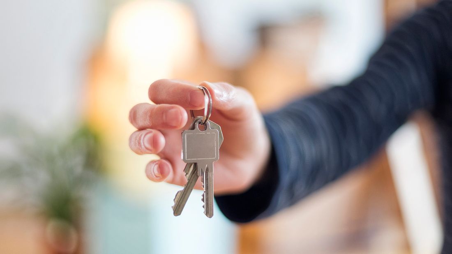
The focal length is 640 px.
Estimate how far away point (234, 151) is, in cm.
46.1
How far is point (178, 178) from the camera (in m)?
0.401
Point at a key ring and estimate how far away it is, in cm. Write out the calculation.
Pixel: (206, 106)
Edge pixels: (203, 125), (205, 86)
Apparent size = √((205 - 203)² + (125 - 86)²) = 39 px
Physical size ≈ 2.2 cm
Distance = focal length · physical size / apparent size = 640 · 2.2 / 39 = 36.1 cm
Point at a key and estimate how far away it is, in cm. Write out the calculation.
Pixel: (203, 158)
Edge pixels: (197, 120), (211, 217)
Apparent size = √((211 - 197)² + (217 - 120)²) = 98 px
Physical size ≈ 5.6 cm
Distance = focal length · physical size / apparent size = 640 · 5.6 / 98 = 36.6 cm
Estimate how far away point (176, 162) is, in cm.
40.1
